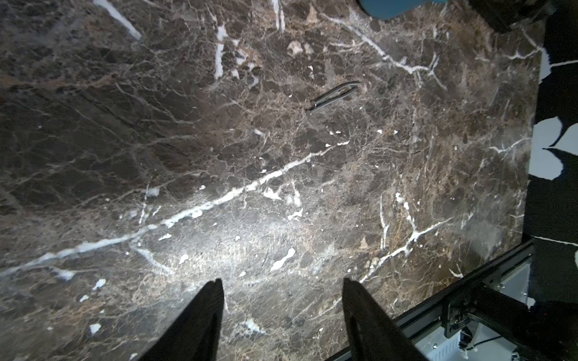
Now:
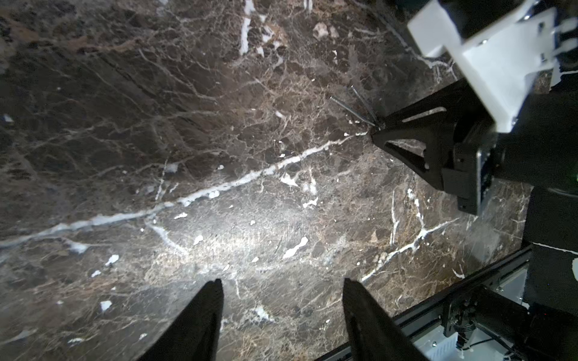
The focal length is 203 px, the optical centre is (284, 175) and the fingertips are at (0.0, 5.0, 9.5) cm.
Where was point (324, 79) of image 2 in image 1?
[302, 94]
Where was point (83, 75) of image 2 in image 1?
[63, 112]
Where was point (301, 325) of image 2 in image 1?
[294, 335]
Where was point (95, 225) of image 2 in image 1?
[81, 252]
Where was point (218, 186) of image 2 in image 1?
[201, 205]
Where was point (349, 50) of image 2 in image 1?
[325, 64]
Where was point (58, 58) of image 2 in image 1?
[38, 99]
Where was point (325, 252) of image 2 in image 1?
[314, 261]
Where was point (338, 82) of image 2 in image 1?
[316, 96]
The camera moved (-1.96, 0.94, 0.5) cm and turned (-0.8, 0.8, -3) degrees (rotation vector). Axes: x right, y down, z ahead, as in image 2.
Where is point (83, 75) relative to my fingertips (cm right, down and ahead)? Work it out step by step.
In image 1: (63, 112)
Lens distortion: small
Without the rotation = (63, 112) rotated by (0.8, -0.8, 3) degrees = (59, 96)
Disparity in x = 59 − 83 = -24 px
Pixels from centre = 59 − 284 = -225 px
Depth = (focal length × move right − pixels from centre × move ahead) ÷ disparity = (203 × (-1.96) − (-225) × 0.5) ÷ (-24) = (-397.88 − (-112.5)) ÷ (-24) = -285.38 ÷ (-24) = 11.9 cm
Right of the camera ≈ -11.8 cm
Down from the camera ≈ -5.5 cm
From the fingertips = (right, down, depth) − fingertips = (-11.8, -5.5, 11.9) − (0.0, 5.0, 9.5) = (-11.8, -10.5, 2.4) cm
Between the fingers? no
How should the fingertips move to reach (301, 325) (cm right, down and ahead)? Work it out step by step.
In image 1: (294, 335)
Lens distortion: small
Without the rotation = (294, 335) rotated by (0.8, -0.8, 3) degrees = (283, 331)
Disparity in x = 283 − 301 = -18 px
Pixels from centre = 283 − 284 = -1 px
Depth = (focal length × move right − pixels from centre × move ahead) ÷ disparity = (203 × (-1.96) − (-1) × 0.5) ÷ (-18) = (-397.88 − (-0.5)) ÷ (-18) = -397.38 ÷ (-18) = 22.1 cm
Right of the camera ≈ 1.9 cm
Down from the camera ≈ 15.3 cm
From the fingertips = (right, down, depth) − fingertips = (1.9, 15.3, 22.1) − (0.0, 5.0, 9.5) = (1.9, 10.3, 12.6) cm
Between the fingers? no
